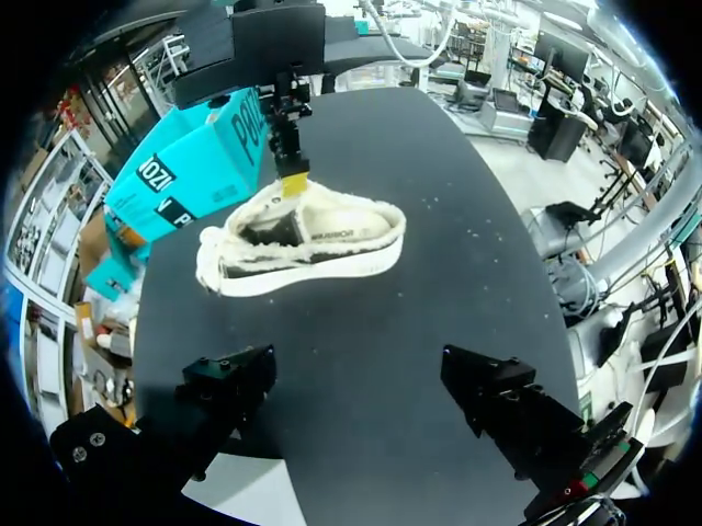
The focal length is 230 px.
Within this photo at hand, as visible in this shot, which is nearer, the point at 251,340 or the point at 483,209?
the point at 251,340

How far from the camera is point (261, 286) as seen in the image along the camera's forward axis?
25.9 cm

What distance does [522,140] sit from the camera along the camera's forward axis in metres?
1.456

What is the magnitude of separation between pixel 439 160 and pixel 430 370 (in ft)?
1.080

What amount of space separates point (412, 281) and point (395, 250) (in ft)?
0.143

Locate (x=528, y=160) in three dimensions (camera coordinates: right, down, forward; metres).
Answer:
(1.423, -0.908, 1.387)

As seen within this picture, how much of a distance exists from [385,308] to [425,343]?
58 millimetres

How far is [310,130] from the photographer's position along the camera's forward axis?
427 millimetres

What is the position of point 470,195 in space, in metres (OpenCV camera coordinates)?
(0.171, -0.112, 0.312)

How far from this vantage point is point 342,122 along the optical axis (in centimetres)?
43.2

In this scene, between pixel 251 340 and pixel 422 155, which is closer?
pixel 251 340

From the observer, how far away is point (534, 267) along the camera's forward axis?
25.2cm

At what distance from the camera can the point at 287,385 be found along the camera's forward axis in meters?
0.223

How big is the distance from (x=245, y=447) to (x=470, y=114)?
239.9 centimetres

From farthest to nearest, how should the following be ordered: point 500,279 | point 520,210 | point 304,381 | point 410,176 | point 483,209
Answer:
1. point 520,210
2. point 410,176
3. point 483,209
4. point 500,279
5. point 304,381

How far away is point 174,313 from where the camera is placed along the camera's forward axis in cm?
27.2

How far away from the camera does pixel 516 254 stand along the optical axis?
0.263m

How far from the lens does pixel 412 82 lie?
38.75 inches

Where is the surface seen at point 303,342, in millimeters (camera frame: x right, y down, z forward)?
(-60, 81, 243)

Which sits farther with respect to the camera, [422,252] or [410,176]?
[410,176]

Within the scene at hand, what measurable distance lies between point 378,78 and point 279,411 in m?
3.384

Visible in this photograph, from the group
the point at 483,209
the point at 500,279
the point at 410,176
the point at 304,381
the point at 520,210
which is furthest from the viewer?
the point at 520,210

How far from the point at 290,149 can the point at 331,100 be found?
48.3 cm
